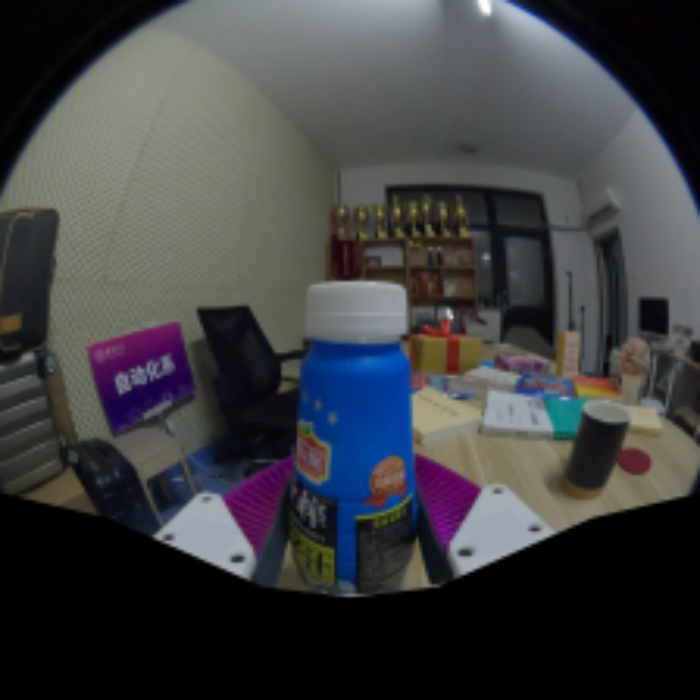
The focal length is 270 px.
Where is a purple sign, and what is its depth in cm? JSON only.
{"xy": [139, 376], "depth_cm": 99.8}
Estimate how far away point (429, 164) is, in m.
3.125
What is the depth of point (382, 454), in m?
0.086
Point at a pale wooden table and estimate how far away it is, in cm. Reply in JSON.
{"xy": [501, 457], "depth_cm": 33.4}
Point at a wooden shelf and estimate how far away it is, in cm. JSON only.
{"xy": [410, 264], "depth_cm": 322.7}
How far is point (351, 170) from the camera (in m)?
3.428
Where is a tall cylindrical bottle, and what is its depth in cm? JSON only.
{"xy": [354, 439], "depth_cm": 8.5}
